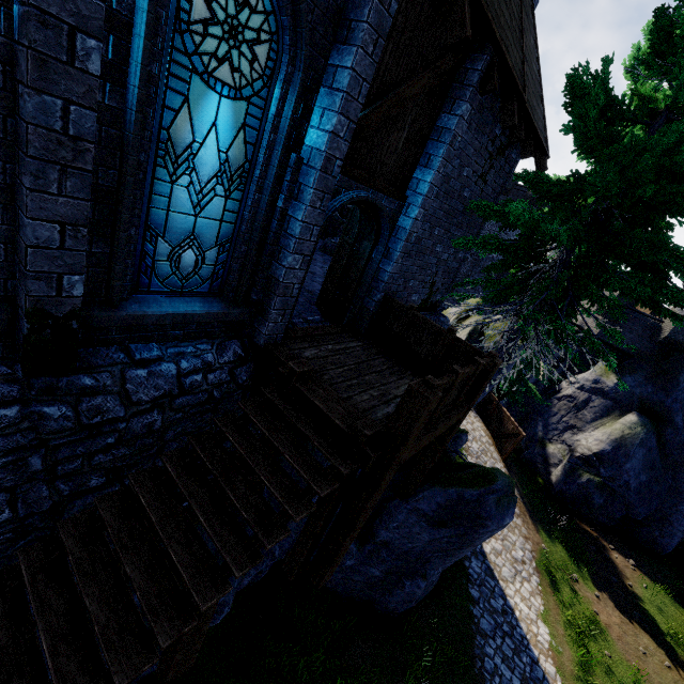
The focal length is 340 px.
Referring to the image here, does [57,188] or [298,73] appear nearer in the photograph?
[57,188]

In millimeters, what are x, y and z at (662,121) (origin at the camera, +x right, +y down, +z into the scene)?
(6614, -4560, 7066)

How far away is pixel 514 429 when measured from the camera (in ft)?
62.6

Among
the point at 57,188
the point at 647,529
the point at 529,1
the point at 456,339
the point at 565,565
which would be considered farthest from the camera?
the point at 647,529

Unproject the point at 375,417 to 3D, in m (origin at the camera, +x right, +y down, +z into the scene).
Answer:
(0.52, 1.17, 5.32)

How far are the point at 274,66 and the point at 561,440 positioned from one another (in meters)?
24.4

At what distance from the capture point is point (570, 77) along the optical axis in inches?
278

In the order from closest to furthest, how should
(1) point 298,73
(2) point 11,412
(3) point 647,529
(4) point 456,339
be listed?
(2) point 11,412 → (1) point 298,73 → (4) point 456,339 → (3) point 647,529

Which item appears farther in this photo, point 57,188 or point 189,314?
point 189,314

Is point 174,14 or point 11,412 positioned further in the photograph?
point 11,412

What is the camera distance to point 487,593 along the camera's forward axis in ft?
41.7

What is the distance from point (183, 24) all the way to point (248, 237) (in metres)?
2.31

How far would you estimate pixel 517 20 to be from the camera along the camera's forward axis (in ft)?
23.6

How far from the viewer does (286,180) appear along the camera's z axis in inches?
193

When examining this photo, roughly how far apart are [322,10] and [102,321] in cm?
451

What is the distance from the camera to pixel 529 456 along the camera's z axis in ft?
71.8

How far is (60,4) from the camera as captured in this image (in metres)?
2.40

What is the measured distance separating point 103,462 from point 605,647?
59.1 ft

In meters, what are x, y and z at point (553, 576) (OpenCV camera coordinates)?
(8.96, 9.96, 14.52)

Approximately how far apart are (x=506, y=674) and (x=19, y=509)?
13.7 meters

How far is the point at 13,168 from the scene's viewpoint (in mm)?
2963

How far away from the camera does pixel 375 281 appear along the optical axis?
782 centimetres

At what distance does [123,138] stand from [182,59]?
3.29 feet
